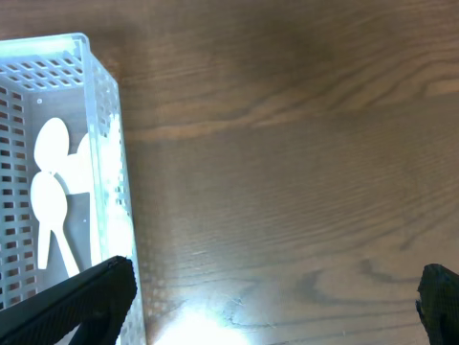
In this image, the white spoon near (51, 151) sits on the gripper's left.
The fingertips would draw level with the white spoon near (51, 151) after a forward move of 10in.
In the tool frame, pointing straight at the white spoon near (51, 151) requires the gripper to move down.
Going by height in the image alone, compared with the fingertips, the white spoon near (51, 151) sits higher.
